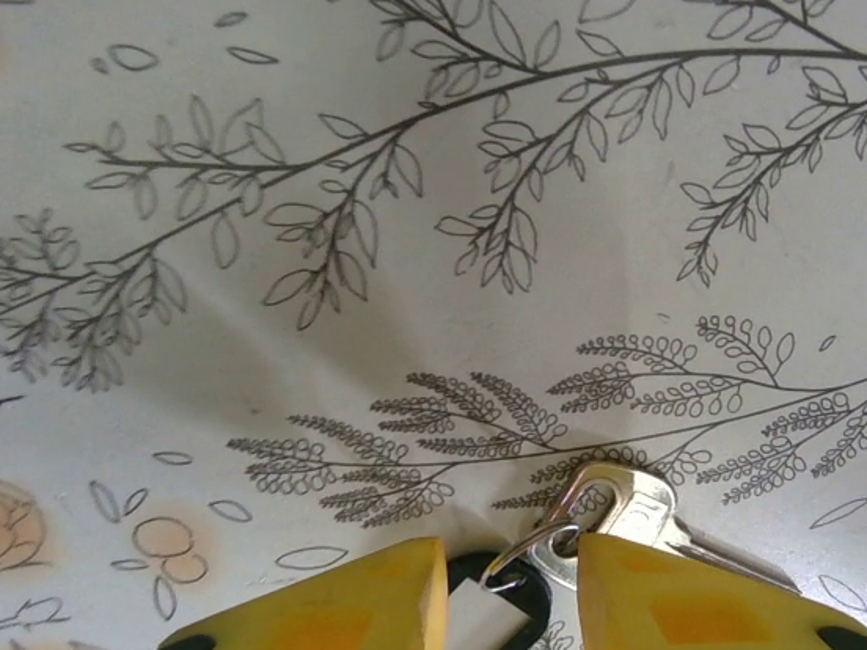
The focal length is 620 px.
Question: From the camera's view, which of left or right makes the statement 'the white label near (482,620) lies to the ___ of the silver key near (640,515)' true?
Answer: left

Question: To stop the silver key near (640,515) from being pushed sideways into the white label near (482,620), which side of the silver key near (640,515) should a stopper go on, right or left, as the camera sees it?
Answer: left

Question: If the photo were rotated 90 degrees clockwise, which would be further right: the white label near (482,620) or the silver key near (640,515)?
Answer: the silver key

